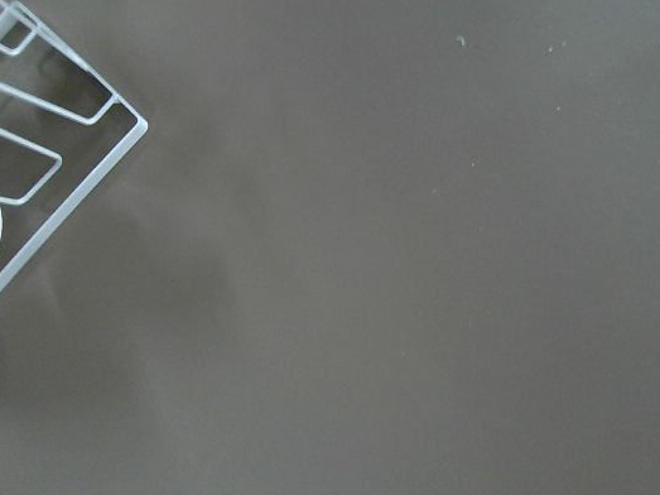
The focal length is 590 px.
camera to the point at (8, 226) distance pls around 416 mm
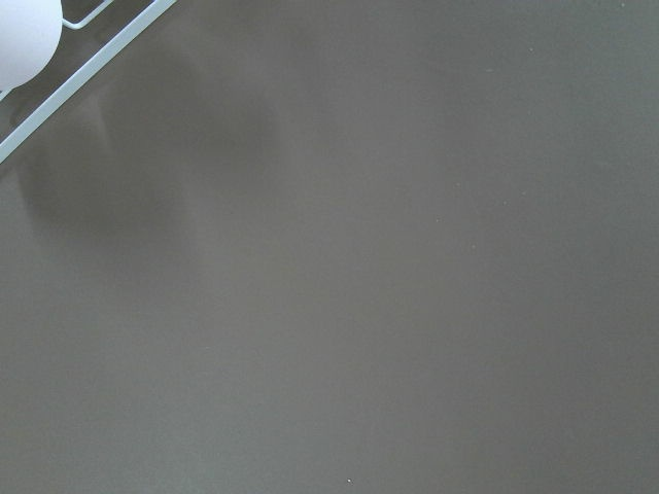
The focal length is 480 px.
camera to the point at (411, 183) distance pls around 331 mm
